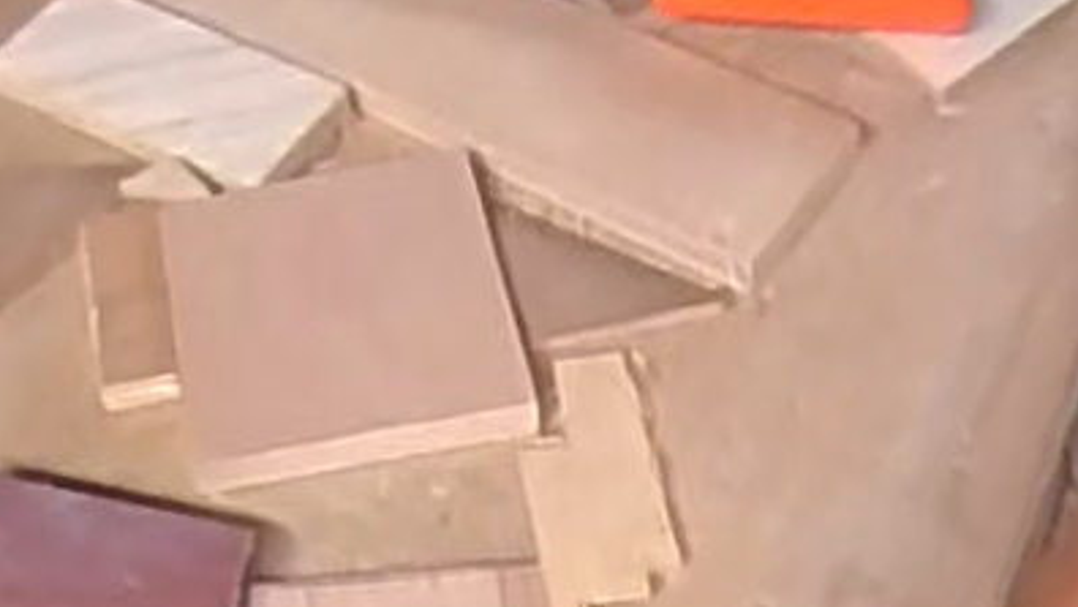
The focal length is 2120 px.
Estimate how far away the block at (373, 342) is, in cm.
74.3
